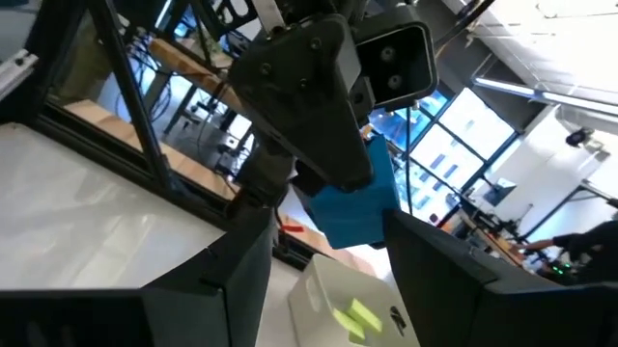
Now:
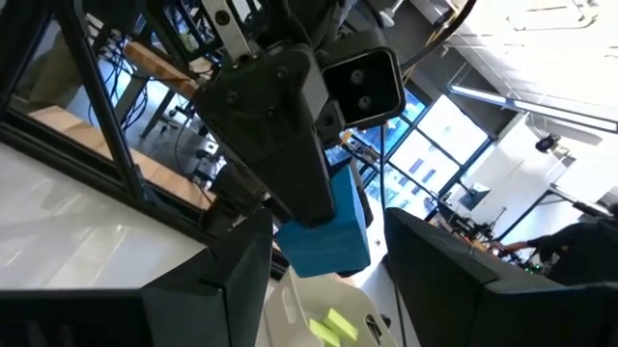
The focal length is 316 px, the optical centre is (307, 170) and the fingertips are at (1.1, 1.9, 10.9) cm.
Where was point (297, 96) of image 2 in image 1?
[332, 66]
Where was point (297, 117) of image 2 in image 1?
[332, 86]
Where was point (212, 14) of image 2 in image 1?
out of view
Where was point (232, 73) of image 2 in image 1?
[265, 46]
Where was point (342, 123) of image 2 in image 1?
[372, 102]
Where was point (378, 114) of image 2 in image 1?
[408, 93]
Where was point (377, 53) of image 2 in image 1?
[409, 29]
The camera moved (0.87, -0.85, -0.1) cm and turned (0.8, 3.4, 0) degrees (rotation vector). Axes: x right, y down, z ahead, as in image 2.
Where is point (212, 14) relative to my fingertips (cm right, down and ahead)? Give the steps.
Match in image 1: out of view, so can't triangulate
Estimated depth: about 13.0 cm
Right of the camera = (x - centre x) * depth / focal length = (212 - 307) * 13.0 / 316 = -3.9 cm
Down from the camera = (y - centre y) * depth / focal length = (14 - 170) * 13.0 / 316 = -6.4 cm
From the fingertips = (right, down, depth) - fingertips = (-3.9, -6.4, 13.0) - (1.1, 1.9, 10.9) = (-5.0, -8.3, 2.1) cm
If I closed now, would that point be between the fingertips? no
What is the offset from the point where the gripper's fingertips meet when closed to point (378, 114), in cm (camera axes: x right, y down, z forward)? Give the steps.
Match in image 1: (408, 93)
Lens distortion: small, but the parallax is too slight for a reliable depth
Estimated depth: about 20.2 cm
Right of the camera = (x - centre x) * depth / focal length = (378 - 307) * 20.2 / 316 = 4.5 cm
Down from the camera = (y - centre y) * depth / focal length = (114 - 170) * 20.2 / 316 = -3.6 cm
From the fingertips = (right, down, depth) - fingertips = (4.5, -3.6, 20.2) - (1.1, 1.9, 10.9) = (3.4, -5.5, 9.3) cm
If I closed now, would that point be between the fingertips? no
